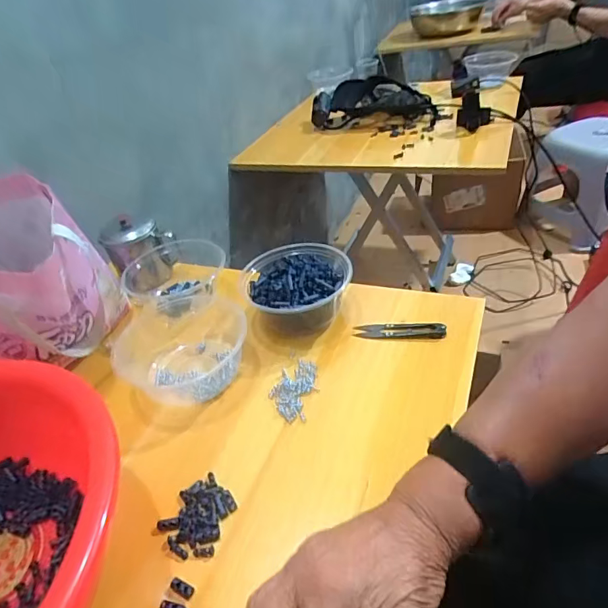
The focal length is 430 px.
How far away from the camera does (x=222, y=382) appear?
0.467 meters

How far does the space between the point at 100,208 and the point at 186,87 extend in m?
0.340

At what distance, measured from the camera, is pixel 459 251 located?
4.493 ft

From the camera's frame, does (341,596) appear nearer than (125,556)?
Yes

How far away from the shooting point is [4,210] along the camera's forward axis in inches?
20.74

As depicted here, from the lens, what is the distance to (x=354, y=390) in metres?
0.444

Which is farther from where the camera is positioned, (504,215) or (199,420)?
(504,215)

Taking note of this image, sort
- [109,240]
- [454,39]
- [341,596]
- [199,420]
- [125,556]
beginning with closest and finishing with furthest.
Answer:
[341,596] < [125,556] < [199,420] < [109,240] < [454,39]

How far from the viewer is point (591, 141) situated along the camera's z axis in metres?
1.201

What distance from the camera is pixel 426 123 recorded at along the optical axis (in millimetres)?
978

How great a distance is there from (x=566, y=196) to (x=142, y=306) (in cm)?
138.1

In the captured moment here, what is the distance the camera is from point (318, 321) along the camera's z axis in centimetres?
51.5

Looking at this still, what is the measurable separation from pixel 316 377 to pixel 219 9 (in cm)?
87.2

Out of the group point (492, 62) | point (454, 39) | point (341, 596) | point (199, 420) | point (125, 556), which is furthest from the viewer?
point (454, 39)

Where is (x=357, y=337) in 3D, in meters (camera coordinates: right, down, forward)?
(0.063, 0.040, 0.504)

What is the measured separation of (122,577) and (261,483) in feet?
0.422

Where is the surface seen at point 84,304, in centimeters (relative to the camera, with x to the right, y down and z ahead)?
(-24.7, 0.2, 49.1)

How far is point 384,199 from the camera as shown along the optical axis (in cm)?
117.9

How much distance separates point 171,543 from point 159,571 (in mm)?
21

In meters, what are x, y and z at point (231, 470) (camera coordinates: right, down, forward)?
(-0.066, 0.152, 0.386)

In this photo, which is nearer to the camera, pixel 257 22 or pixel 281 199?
pixel 257 22

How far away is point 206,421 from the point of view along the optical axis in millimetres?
437

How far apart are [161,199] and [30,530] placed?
0.822m
